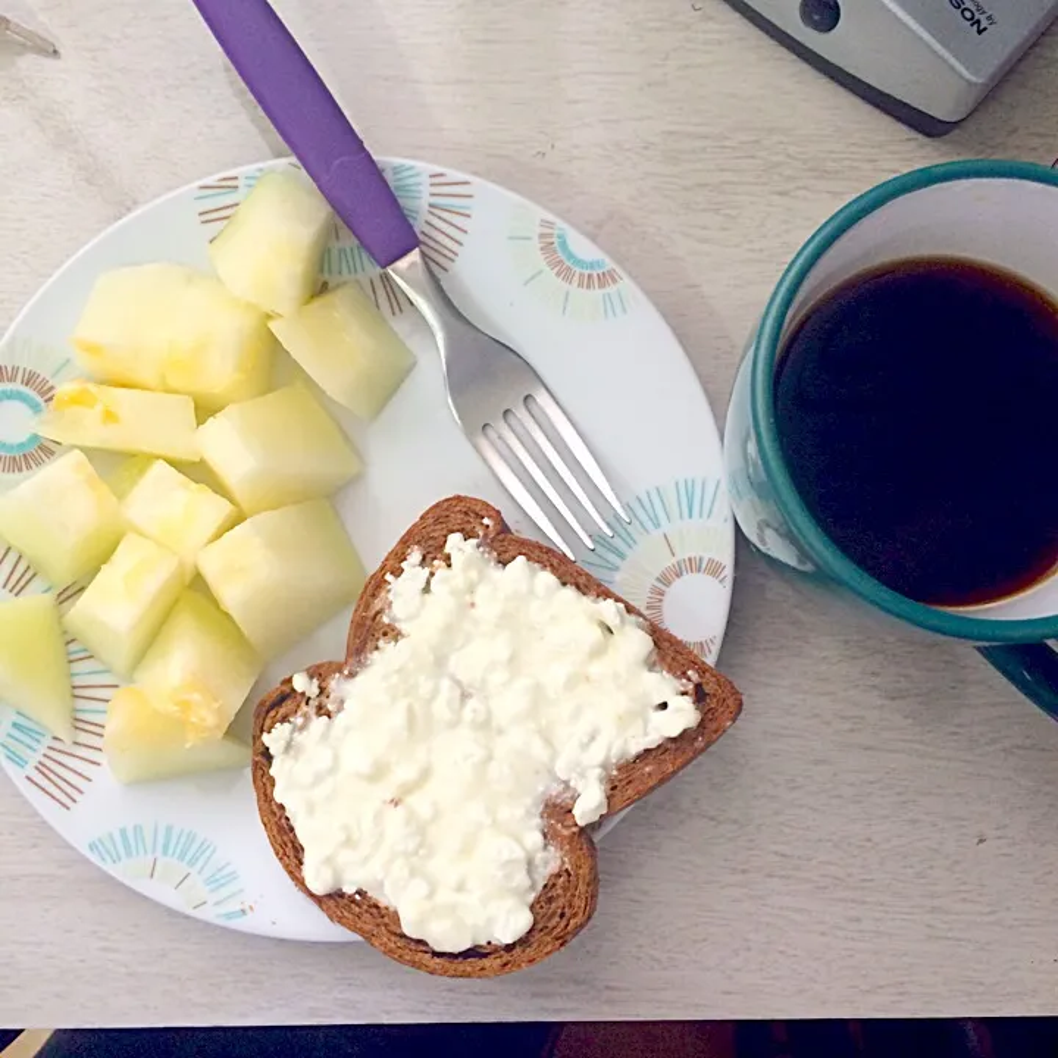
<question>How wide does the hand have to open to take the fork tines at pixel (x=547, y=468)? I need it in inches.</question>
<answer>1.0</answer>
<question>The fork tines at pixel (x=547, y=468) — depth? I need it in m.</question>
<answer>0.525</answer>
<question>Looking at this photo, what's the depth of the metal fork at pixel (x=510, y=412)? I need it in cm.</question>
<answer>52.3</answer>
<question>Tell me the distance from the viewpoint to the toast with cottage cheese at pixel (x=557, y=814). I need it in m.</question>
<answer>0.499</answer>
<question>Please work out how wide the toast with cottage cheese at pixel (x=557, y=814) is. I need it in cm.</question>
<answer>11.7</answer>
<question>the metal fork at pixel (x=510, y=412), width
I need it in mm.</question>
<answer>25</answer>
